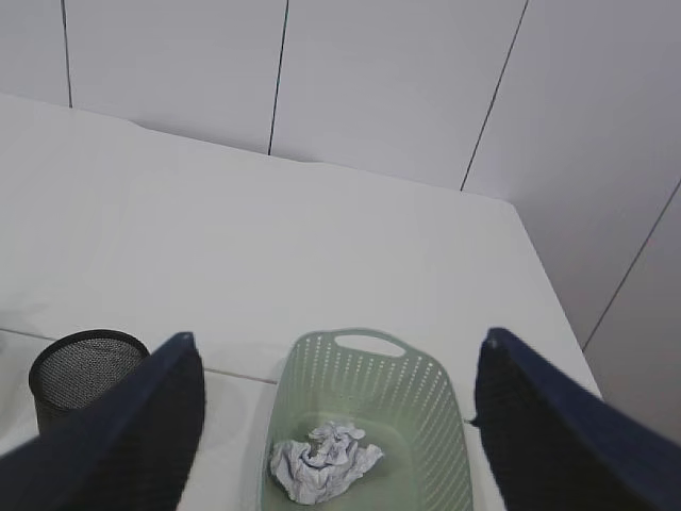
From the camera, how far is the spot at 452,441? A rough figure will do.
44 cm
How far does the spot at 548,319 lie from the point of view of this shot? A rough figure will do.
74 cm
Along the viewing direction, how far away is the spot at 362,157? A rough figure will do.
104 cm
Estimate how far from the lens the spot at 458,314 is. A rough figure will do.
71 cm
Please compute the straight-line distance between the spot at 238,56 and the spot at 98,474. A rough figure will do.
97 cm
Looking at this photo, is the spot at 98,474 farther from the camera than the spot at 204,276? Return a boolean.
False
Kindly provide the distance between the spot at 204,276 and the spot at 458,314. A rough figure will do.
34 cm
